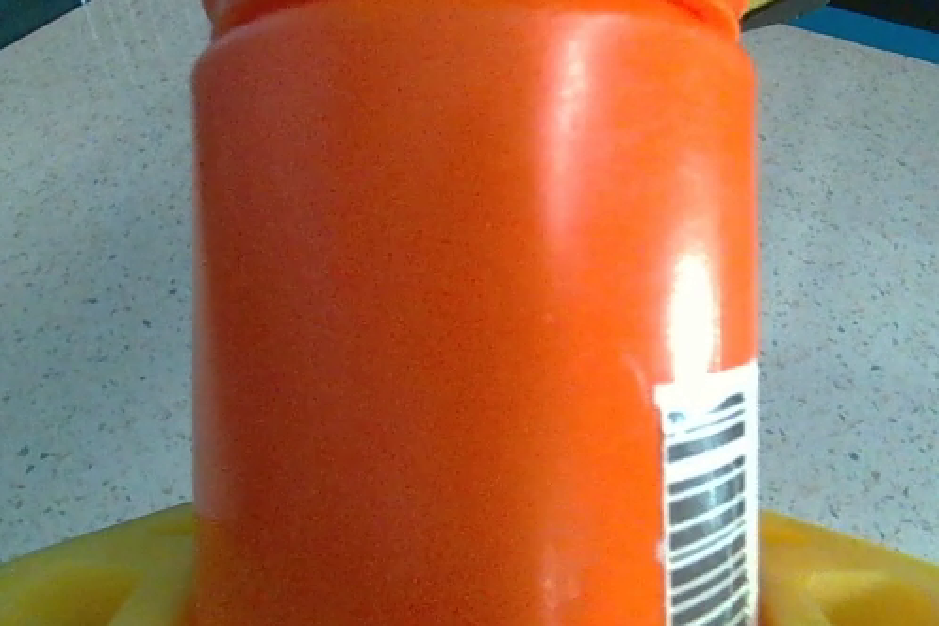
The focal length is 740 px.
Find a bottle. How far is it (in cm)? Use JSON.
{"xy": [464, 306], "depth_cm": 4.8}
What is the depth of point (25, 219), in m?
0.377
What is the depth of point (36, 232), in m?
0.371
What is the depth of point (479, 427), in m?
0.048
